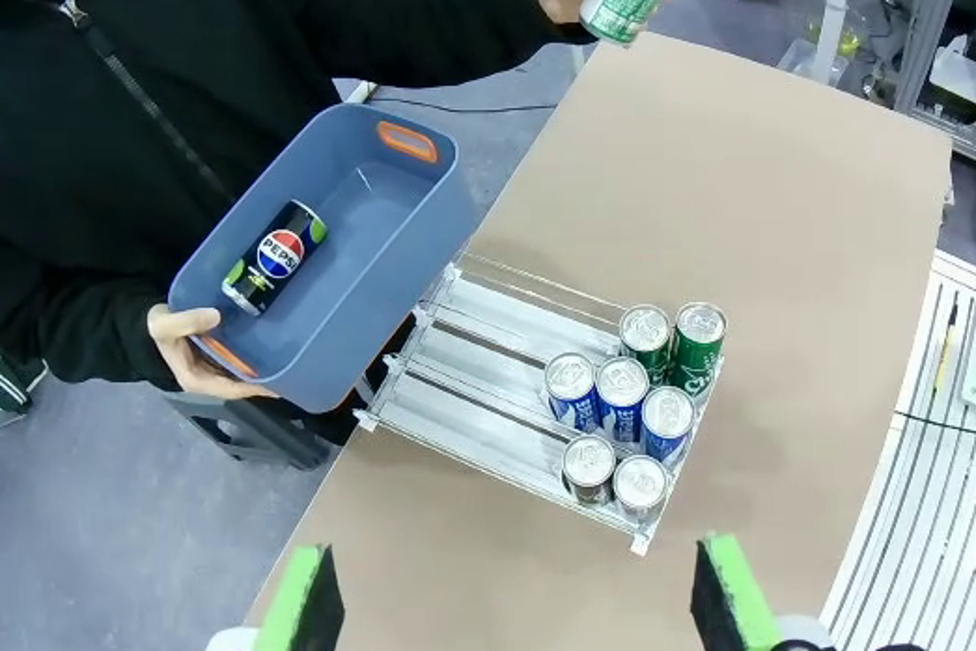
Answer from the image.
A ruler laid along the dark can at (x=267, y=265) would read about 119 millimetres.
The dark can at (x=267, y=265) sits 628 millimetres from the camera.
